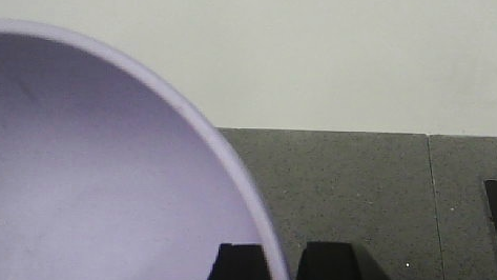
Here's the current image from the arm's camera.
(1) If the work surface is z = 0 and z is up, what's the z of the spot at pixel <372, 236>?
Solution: 0.0 inches
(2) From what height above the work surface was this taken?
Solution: 16.5 inches
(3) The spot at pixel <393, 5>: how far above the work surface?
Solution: 7.3 inches
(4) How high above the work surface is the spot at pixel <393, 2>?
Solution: 7.5 inches
